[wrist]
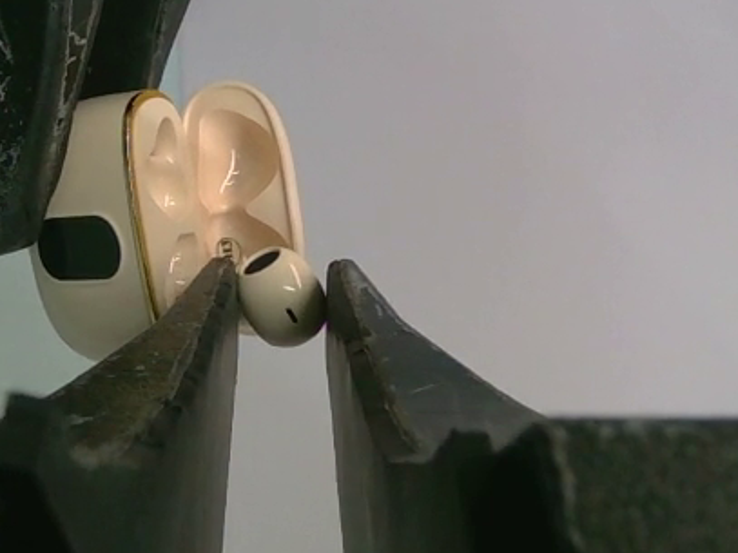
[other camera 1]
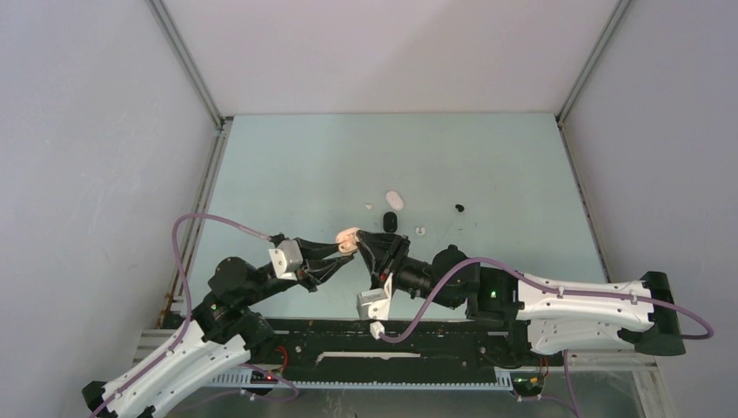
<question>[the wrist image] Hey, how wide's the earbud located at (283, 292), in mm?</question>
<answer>In reality, the earbud located at (283, 292) is 15 mm wide.</answer>
